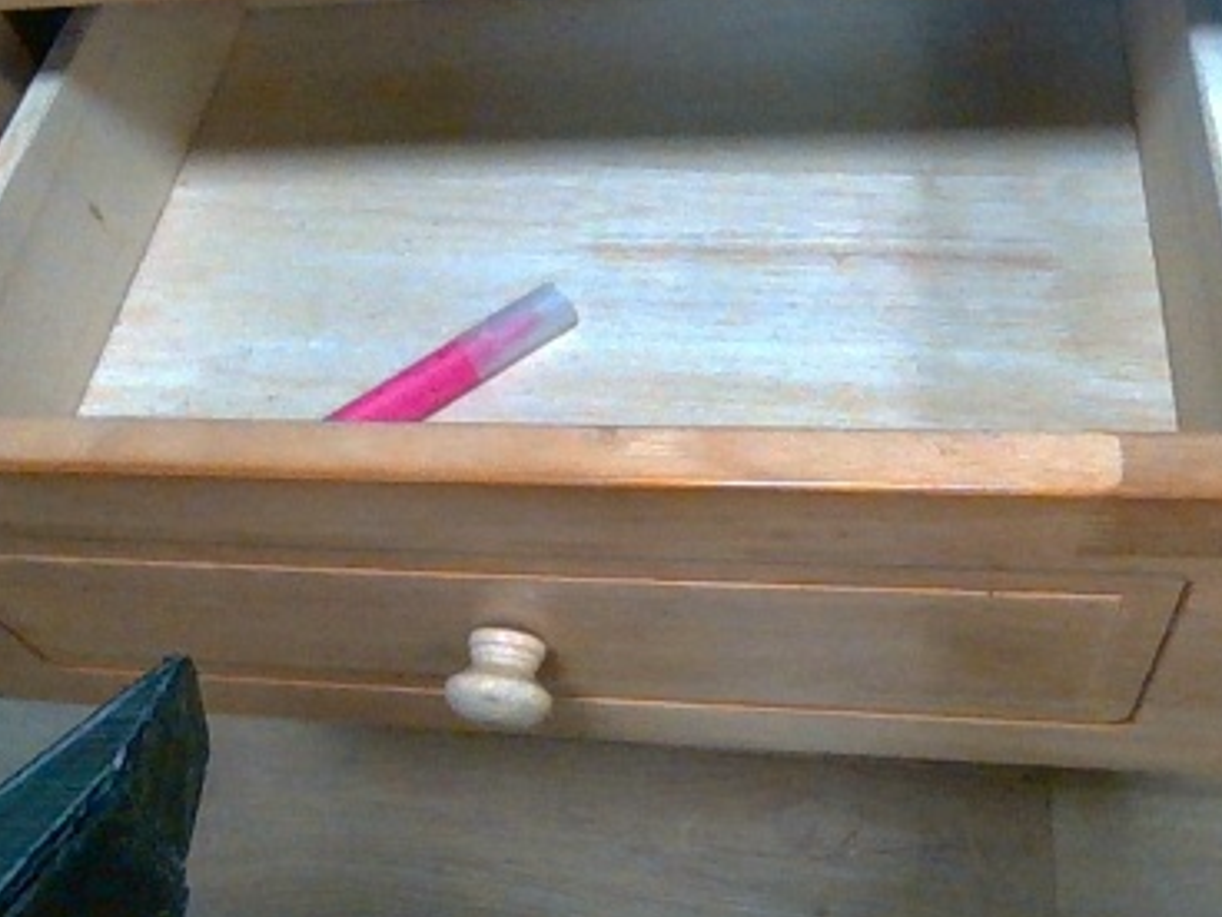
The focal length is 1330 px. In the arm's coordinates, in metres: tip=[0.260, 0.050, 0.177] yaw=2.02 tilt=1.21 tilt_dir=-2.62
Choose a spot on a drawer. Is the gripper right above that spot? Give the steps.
Drawer: at (542, 460)
Where the gripper would land: below the picture
Offset right in the picture ≈ -0.041 m
Offset up in the picture ≈ 0.100 m
Picture right, in the arm's axes = (cos(yaw), sin(yaw)) = (cos(2.02), sin(2.02)) = (-0.434, 0.901)
Picture up, in the arm's axes = (-sin(yaw), cos(yaw)) = (-0.901, -0.434)
Move = offset right * picture right + offset up * picture up = -0.041 * (-0.434, 0.901) + 0.100 * (-0.901, -0.434) = (-0.072, -0.080) m
New position = tip + move = (0.260, 0.050) + (-0.072, -0.080) = (0.188, -0.030) m
Distance to move = sqrt((-0.072)^2 + (-0.080)^2) = 0.108 m
Lined up (within 0.02 m)? 0.108 >= 0.02, so no
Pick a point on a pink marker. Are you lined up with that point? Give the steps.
Pink marker: at (453, 357)
Where the gripper would land: below the picture
Offset right in the picture ≈ -0.092 m
Offset up in the picture ≈ 0.204 m
Picture right, in the arm's axes = (cos(yaw), sin(yaw)) = (cos(2.02), sin(2.02)) = (-0.434, 0.901)
Picture up, in the arm's axes = (-sin(yaw), cos(yaw)) = (-0.901, -0.434)
Move = offset right * picture right + offset up * picture up = -0.092 * (-0.434, 0.901) + 0.204 * (-0.901, -0.434) = (-0.144, -0.171) m
New position = tip + move = (0.260, 0.050) + (-0.144, -0.171) = (0.116, -0.121) m
Distance to move = sqrt((-0.144)^2 + (-0.171)^2) = 0.224 m
Lined up (within 0.02 m)? 0.224 >= 0.02, so no
